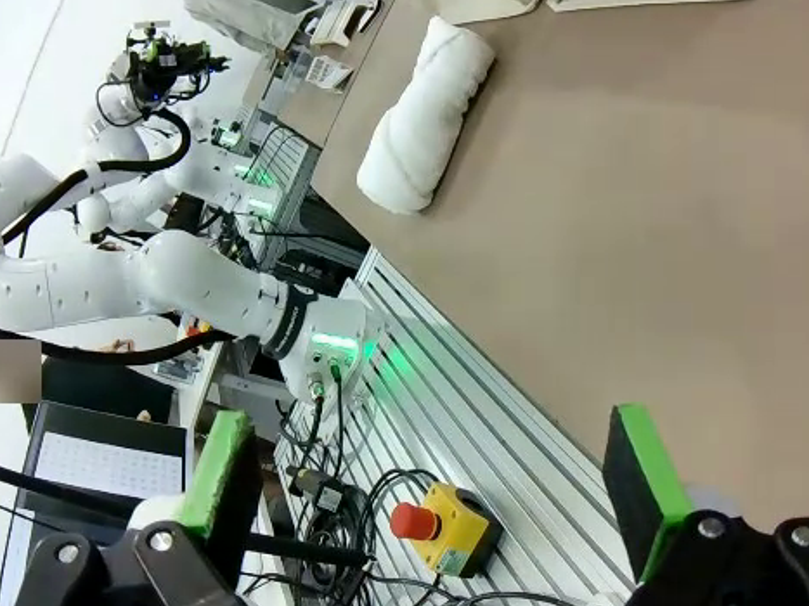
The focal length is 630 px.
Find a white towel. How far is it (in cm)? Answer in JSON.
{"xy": [416, 135], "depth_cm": 63.9}
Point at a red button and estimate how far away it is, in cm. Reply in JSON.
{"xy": [413, 522], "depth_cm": 60.0}
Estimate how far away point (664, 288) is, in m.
0.37
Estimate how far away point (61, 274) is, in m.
0.79
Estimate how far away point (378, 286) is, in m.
1.08
